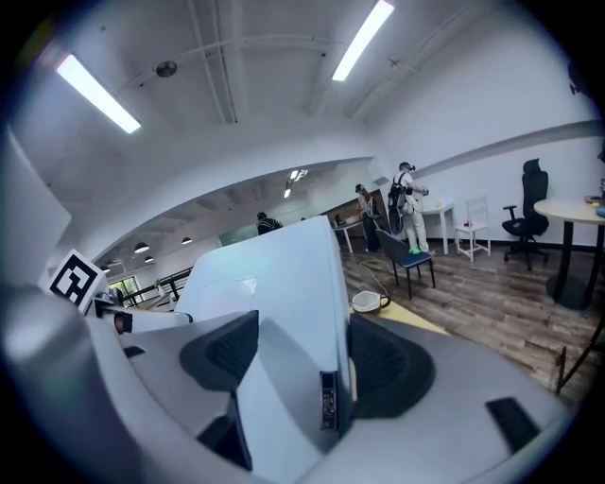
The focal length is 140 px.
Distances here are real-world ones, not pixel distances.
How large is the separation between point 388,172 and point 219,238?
704.4 centimetres

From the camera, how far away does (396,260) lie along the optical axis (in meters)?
1.385

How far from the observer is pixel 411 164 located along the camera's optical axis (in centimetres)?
227.8

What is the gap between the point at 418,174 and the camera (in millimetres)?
2315

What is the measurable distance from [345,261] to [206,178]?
11.172 ft

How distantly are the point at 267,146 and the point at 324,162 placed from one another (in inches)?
45.24

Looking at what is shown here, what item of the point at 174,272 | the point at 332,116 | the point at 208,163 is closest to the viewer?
the point at 208,163

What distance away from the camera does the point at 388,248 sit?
144.9 cm

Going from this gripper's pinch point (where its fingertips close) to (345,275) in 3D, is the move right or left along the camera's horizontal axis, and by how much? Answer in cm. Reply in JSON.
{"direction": "right", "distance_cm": 77.5}

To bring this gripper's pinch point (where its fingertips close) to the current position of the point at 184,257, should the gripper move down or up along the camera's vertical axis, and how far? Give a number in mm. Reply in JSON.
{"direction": "down", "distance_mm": 666}

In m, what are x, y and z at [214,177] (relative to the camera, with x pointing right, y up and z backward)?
(-1.613, 1.169, -2.143)

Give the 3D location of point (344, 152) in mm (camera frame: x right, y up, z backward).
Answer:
(856, 1958, -2717)

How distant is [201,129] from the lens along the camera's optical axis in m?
1.970

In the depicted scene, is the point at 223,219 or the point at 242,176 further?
the point at 223,219

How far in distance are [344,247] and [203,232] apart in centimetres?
617.0

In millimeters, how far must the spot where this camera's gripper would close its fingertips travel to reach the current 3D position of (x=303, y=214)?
6927

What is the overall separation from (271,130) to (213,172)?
137.9cm

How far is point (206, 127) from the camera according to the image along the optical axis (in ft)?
6.525

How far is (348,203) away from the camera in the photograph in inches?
200.51

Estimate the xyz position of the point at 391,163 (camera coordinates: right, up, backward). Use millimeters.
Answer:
(1981, 1827, -2700)

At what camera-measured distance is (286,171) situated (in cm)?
257.2

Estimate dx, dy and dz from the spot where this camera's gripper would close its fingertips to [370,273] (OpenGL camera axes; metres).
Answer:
(1.136, -0.479, -2.205)

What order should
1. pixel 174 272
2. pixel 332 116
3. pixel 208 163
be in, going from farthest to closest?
pixel 174 272 > pixel 332 116 > pixel 208 163

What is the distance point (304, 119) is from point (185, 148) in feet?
8.136

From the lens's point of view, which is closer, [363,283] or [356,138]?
[363,283]

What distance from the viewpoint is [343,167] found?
4.504 meters
